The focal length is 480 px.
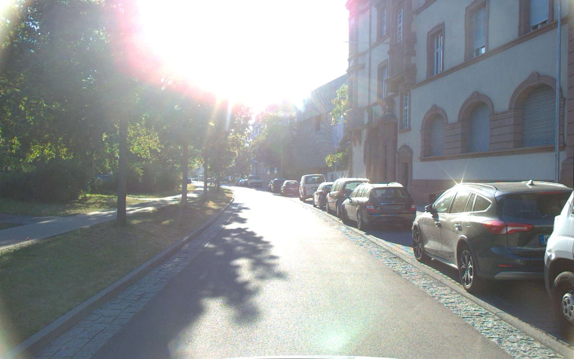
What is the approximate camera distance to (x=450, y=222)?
7946mm

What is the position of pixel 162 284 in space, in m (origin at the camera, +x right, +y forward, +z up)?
(-1.86, 6.96, -1.49)

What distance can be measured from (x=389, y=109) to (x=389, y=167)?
356 centimetres

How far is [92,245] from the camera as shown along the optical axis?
31.1 ft

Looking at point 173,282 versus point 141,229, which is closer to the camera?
point 173,282

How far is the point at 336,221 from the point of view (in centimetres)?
1904

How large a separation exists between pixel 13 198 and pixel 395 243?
1543 centimetres

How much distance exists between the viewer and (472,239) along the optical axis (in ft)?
22.8

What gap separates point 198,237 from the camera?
13075mm

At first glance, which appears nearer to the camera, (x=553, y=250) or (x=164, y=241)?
(x=553, y=250)

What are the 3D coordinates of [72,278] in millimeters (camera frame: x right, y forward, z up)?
(-3093, 6823, -1364)

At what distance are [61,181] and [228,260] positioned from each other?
1363 cm

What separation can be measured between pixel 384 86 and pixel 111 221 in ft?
81.9

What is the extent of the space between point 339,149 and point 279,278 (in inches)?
1825

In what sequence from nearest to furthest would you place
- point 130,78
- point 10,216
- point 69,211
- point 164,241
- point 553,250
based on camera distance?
1. point 553,250
2. point 164,241
3. point 130,78
4. point 10,216
5. point 69,211

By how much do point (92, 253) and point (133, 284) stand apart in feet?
7.19

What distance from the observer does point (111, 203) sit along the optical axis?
22.8 meters

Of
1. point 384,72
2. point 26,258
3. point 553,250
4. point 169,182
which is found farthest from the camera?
point 169,182

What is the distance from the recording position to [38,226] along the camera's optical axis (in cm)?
1265

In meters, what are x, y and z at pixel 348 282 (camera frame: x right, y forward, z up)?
(0.87, 7.36, -1.53)

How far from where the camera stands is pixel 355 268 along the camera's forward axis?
28.2ft

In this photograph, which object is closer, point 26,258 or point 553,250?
point 553,250

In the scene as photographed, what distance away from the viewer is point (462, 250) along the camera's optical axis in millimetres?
7346
